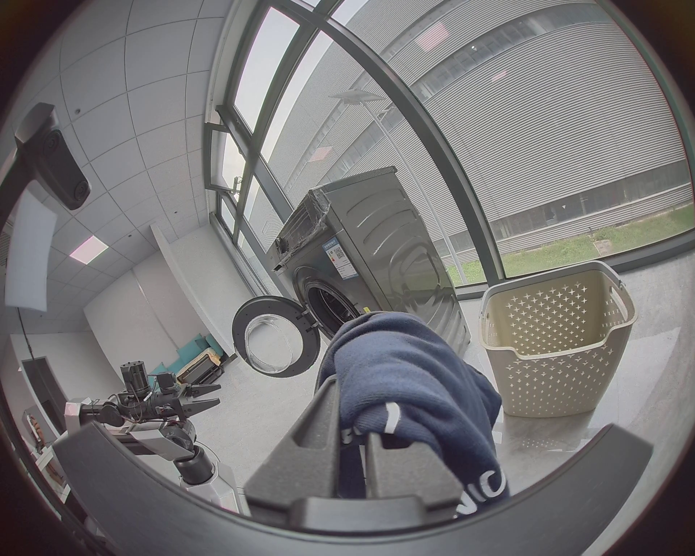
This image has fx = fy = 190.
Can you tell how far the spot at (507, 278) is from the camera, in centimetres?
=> 86.3 centimetres
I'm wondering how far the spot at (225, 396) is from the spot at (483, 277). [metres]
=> 2.637 metres
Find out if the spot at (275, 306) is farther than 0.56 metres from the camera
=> yes
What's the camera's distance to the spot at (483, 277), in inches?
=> 38.3 inches
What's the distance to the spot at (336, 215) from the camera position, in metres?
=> 0.434 metres
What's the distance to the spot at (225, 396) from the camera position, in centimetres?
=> 164.4 centimetres
